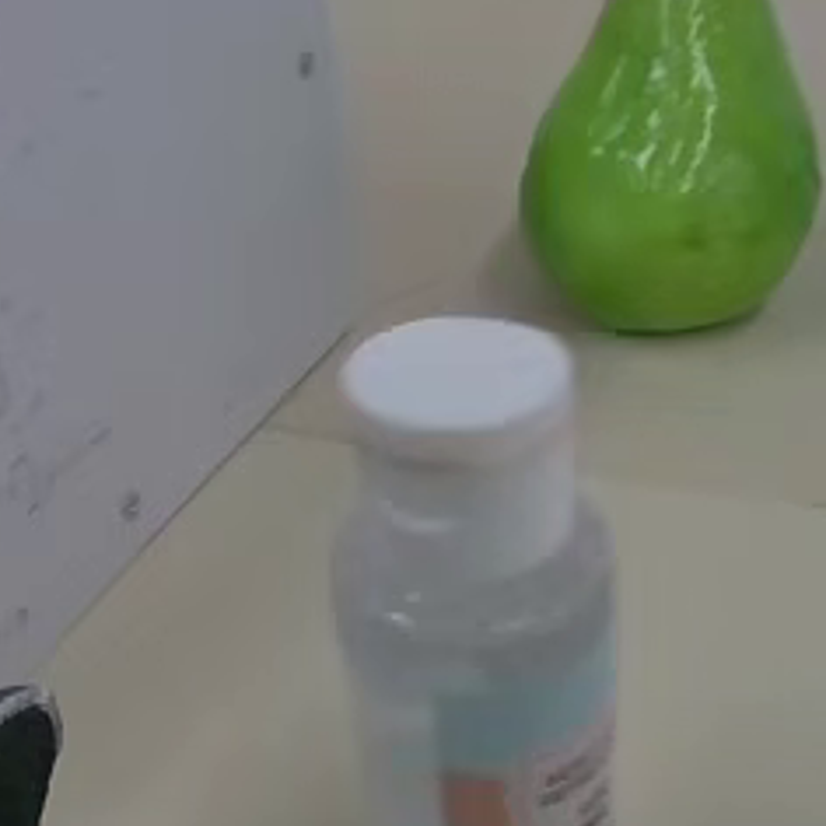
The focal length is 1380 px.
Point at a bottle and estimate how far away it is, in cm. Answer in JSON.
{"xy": [474, 551], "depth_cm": 14.3}
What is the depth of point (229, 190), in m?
0.287
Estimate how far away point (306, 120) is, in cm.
31.0
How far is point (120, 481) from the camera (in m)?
0.274
